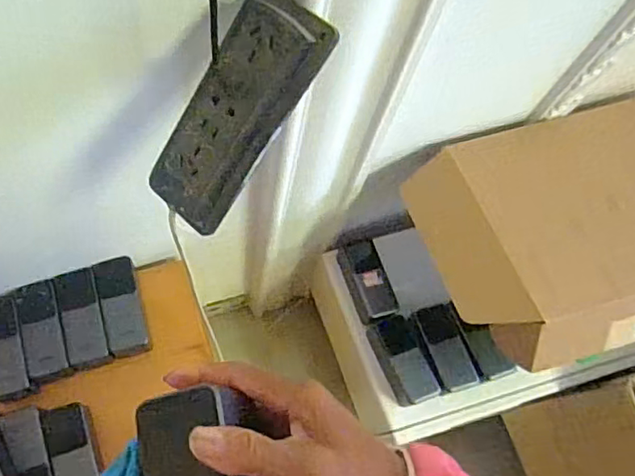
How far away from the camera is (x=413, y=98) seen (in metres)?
0.901

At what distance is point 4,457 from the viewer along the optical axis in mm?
634

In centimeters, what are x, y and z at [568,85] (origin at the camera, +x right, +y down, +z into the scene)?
(30.8, -19.4, 80.6)

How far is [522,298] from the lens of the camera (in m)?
0.749

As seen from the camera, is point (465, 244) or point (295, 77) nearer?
point (295, 77)

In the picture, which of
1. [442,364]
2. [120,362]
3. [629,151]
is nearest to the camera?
[120,362]

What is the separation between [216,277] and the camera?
1.172 m

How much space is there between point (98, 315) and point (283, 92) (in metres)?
0.474

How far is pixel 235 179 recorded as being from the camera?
445mm

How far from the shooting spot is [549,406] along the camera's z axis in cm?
100.1

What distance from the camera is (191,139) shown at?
1.432 ft

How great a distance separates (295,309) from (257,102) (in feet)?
2.964

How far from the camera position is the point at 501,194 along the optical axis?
898 mm

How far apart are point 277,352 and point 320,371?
10.1 cm

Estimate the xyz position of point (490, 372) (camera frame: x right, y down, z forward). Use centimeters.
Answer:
(25.0, 20.4, 93.0)

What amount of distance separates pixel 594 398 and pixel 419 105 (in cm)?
51.8

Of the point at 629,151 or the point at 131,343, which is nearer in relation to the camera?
the point at 131,343

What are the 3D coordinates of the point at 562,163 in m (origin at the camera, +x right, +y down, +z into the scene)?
(0.323, -0.101, 0.863)

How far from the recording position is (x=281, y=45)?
0.401 m

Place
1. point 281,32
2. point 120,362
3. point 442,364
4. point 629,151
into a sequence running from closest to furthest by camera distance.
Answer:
1. point 281,32
2. point 120,362
3. point 629,151
4. point 442,364

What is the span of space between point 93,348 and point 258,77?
1.591ft

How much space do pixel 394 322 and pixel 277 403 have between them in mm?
645

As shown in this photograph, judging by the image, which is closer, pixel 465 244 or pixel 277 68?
pixel 277 68
